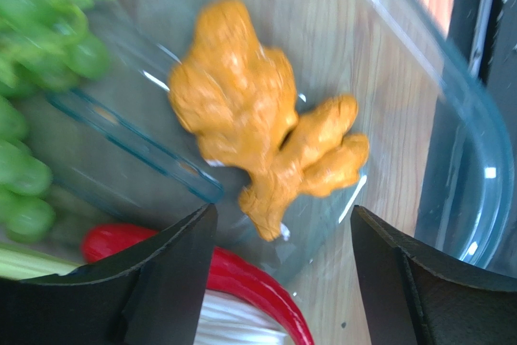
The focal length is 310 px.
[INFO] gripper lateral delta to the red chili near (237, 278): 2.7cm left
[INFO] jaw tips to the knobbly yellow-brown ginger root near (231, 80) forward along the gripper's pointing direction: 5.9cm
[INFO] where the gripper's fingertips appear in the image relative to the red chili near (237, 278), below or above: above
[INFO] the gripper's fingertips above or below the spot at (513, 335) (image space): above
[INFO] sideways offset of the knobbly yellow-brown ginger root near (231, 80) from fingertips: 2.8cm left
